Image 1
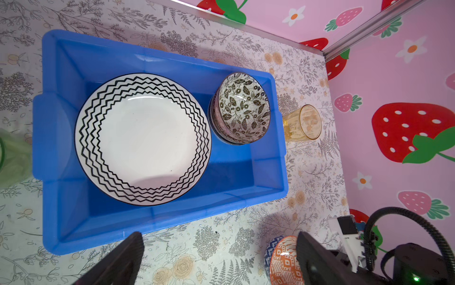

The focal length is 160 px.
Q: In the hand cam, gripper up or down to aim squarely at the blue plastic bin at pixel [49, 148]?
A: Up
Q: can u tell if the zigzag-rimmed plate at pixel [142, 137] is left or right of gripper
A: Left
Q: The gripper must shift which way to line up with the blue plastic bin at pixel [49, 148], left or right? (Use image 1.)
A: Left
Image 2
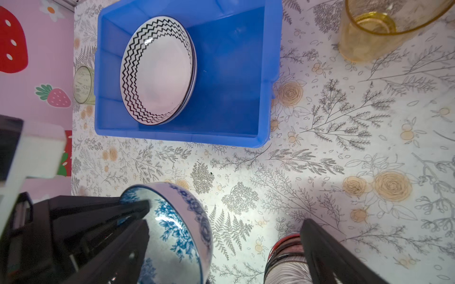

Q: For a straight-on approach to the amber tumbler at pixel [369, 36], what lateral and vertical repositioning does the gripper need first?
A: 6in right and 4in up
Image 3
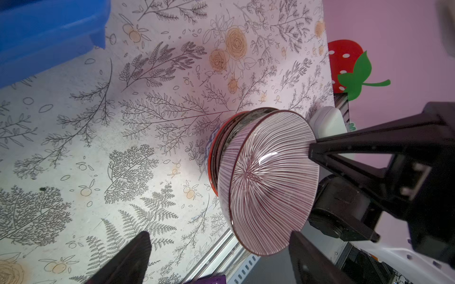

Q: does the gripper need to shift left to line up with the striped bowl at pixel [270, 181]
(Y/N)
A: N
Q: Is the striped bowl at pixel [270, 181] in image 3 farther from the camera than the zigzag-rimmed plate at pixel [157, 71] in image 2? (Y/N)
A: N
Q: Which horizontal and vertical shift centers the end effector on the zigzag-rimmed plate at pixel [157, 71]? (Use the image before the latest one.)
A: 6in left and 2in up
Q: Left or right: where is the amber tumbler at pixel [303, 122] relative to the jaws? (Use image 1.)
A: Right
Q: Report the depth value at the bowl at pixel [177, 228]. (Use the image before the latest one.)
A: Approx. 8in
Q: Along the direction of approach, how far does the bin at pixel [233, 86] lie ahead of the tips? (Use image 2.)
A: Approx. 10in
